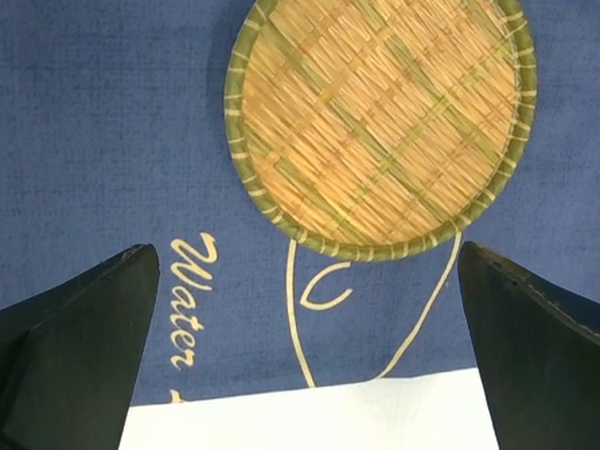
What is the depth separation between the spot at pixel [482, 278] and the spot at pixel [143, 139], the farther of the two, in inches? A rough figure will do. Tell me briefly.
Around 5 inches deeper.

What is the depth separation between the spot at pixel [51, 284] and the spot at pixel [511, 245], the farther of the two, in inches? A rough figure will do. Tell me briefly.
Around 3 inches deeper.

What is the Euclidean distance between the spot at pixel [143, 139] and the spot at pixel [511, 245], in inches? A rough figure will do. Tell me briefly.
The distance is about 10 inches.

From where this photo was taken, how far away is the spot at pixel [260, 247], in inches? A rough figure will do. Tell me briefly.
About 12 inches.

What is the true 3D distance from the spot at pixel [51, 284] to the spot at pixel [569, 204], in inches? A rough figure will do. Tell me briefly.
It comes to 13 inches.

